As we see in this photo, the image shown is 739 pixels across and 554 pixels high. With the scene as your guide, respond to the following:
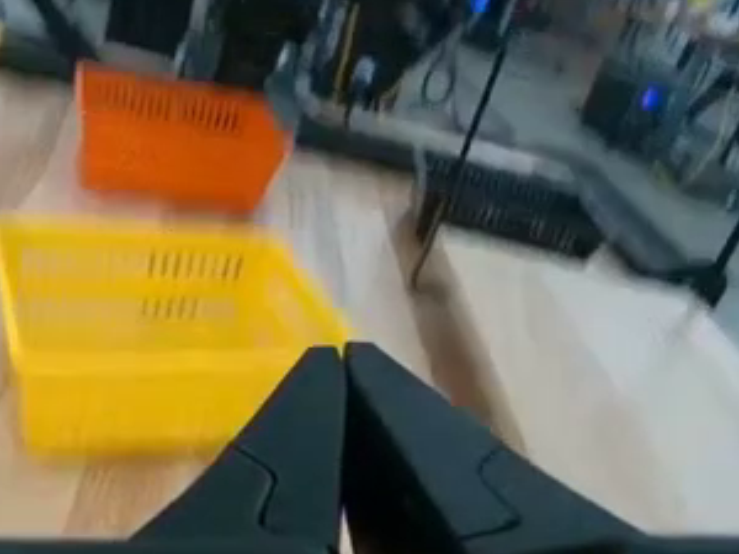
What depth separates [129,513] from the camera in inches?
11.79

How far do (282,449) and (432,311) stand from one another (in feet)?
1.487

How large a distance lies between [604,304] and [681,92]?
4056 millimetres

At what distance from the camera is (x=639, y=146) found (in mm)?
4350

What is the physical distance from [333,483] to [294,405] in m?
0.017

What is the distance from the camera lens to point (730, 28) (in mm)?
4025

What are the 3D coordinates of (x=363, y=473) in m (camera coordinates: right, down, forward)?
(-0.001, 0.021, 0.086)

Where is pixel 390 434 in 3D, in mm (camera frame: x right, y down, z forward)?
(2, 15, 79)

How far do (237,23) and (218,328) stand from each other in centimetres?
37.0

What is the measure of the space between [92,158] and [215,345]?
0.639 ft

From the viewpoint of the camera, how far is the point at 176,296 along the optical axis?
0.422 meters

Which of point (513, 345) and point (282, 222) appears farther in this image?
point (282, 222)

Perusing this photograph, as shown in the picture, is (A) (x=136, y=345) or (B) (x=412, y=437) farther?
(A) (x=136, y=345)

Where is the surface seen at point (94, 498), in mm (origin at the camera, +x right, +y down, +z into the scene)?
(-106, 86, 299)

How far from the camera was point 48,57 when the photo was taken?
0.703 metres

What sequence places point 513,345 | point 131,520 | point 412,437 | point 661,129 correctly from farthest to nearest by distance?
point 661,129 → point 513,345 → point 131,520 → point 412,437

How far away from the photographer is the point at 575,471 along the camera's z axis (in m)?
0.353

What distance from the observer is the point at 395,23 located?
0.594 metres

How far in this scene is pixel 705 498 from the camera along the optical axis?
0.368 m

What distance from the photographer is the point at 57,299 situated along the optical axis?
1.283 feet

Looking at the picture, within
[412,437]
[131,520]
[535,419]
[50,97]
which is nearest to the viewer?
[412,437]

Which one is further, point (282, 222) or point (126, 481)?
point (282, 222)

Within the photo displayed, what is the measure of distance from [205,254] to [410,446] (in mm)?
357
